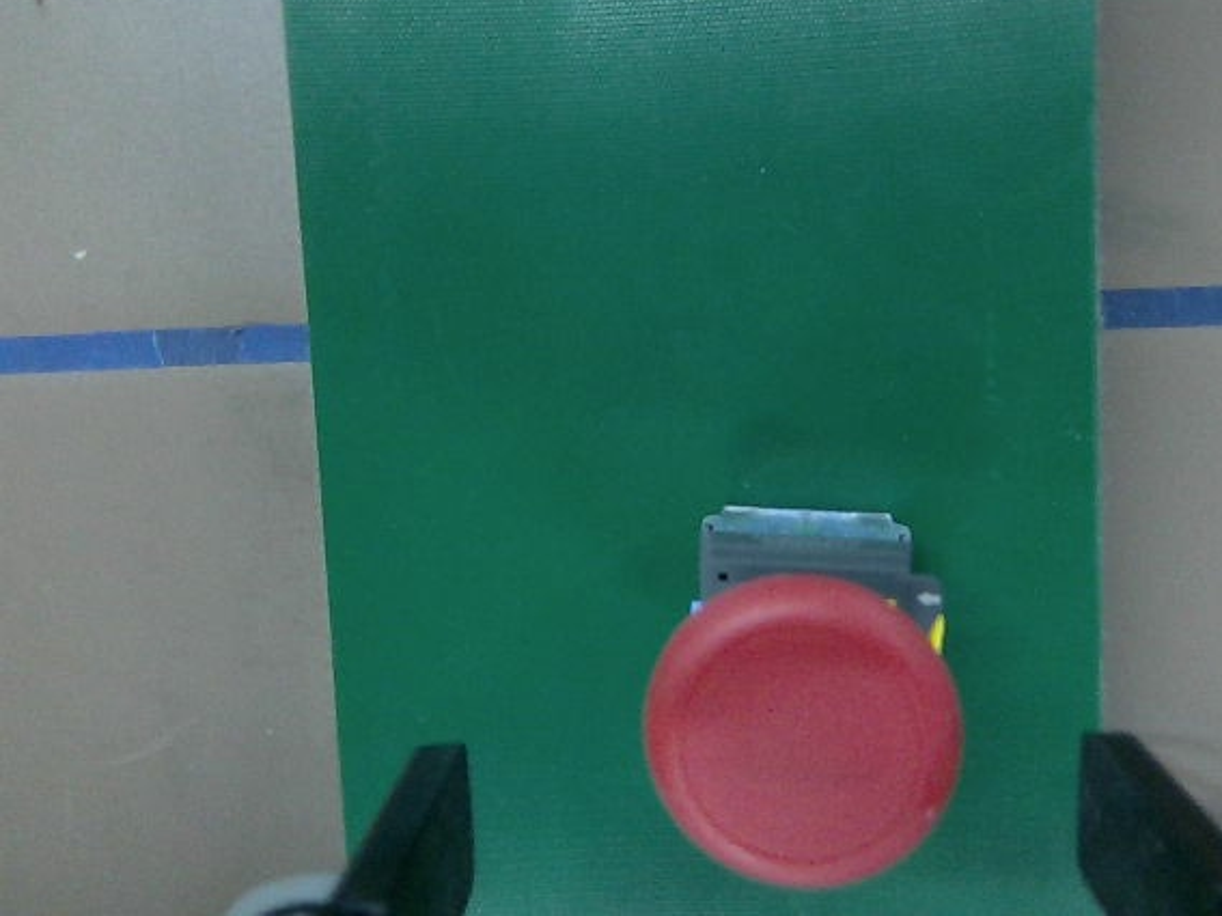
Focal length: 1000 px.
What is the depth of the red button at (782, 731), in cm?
15.5
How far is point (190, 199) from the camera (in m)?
0.27
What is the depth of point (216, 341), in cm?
26.9
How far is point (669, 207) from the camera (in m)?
0.19
